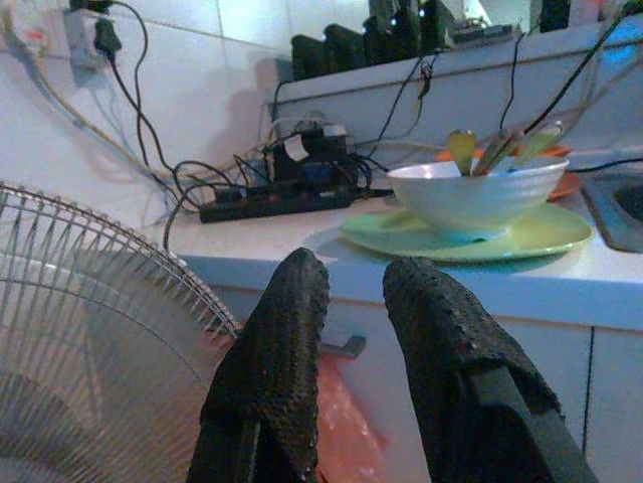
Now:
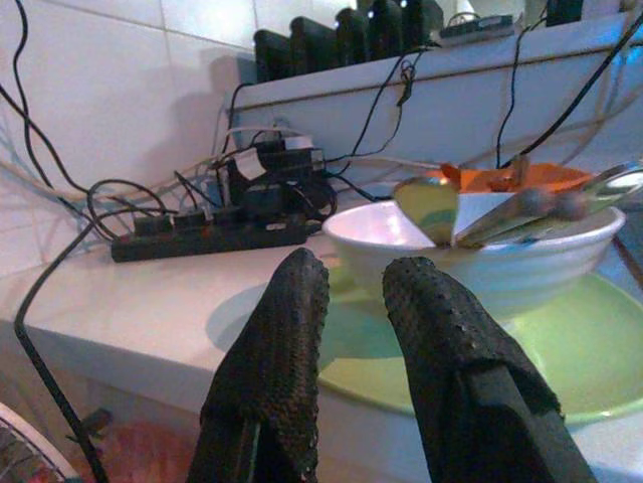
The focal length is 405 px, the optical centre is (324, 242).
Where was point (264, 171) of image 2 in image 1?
[307, 154]
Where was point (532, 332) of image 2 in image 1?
[520, 235]
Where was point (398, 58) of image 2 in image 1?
[418, 59]
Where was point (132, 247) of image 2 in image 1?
[216, 211]
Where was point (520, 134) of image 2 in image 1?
[518, 120]
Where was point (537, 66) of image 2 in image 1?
[531, 65]
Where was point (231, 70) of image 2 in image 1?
[272, 70]
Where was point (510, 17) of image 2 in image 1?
[510, 27]
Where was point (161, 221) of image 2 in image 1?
[236, 192]
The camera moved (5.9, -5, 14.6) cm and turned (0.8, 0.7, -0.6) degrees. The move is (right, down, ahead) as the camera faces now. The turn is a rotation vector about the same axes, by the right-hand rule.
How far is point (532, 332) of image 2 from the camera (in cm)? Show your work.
Same point in image 1: (520, 235)
Lens distortion: small
Corrected for the turn = (520, 235) rotated by (-0.8, -0.7, 0.6) degrees = (514, 243)
Shift in y = 243 − 332 = -89 px
Pixels from centre = 243 − 242 = 1 px
Depth = (focal length × move down − pixels from centre × move ahead) / shift = (405 × (-5) − 1 × 14.6) / (-89) = (-2025 − 14.6) / (-89) = -2039.6 / (-89) = 22.9 cm
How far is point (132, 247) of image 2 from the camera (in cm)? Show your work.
Same point in image 1: (216, 211)
Lens distortion: small
Corrected for the turn = (216, 211) rotated by (-0.8, -0.7, 0.6) degrees = (211, 215)
Shift in x = 211 − 132 = 79 px
Pixels from centre = 211 − 324 = -113 px
Depth = (focal length × move right − pixels from centre × move ahead) / shift = (405 × 5.9 − (-113) × 14.6) / 79 = (2389.5 − (-1649.8)) / 79 = 4039.3 / 79 = 51.1 cm
